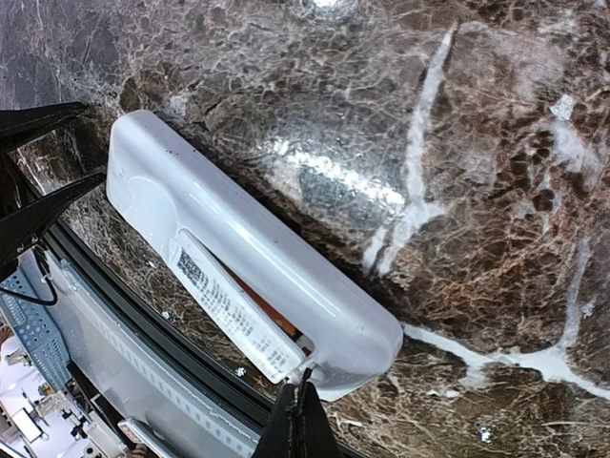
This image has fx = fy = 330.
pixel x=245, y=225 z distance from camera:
9 cm
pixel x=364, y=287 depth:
10 cm
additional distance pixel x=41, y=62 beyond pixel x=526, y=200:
9 cm
